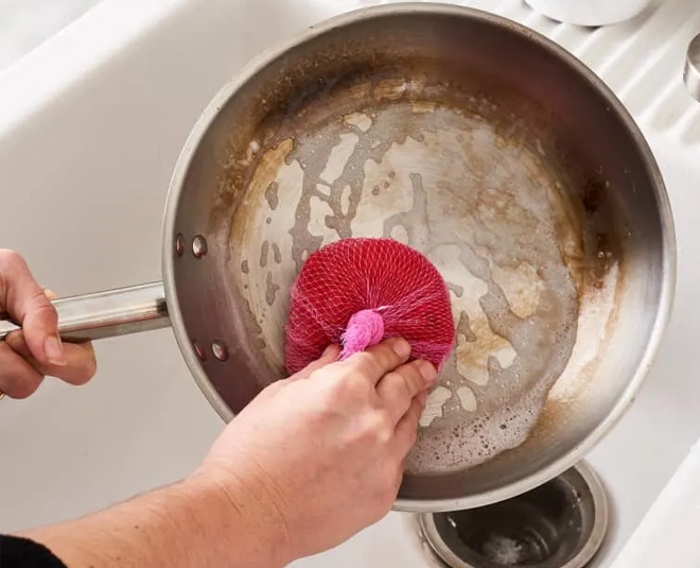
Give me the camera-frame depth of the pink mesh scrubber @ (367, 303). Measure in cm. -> Roughly 78.6 cm.
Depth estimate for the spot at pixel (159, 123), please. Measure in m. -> Estimated at 0.963 m.
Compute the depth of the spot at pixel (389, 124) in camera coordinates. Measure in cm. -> I'd estimate 85.4 cm.
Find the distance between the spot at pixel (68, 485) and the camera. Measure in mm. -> Roughly 928 mm from the viewpoint.
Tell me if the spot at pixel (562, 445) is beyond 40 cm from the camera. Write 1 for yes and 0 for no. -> 1
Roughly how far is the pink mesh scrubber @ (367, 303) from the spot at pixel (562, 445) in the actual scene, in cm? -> Around 12.8 cm, point to point.
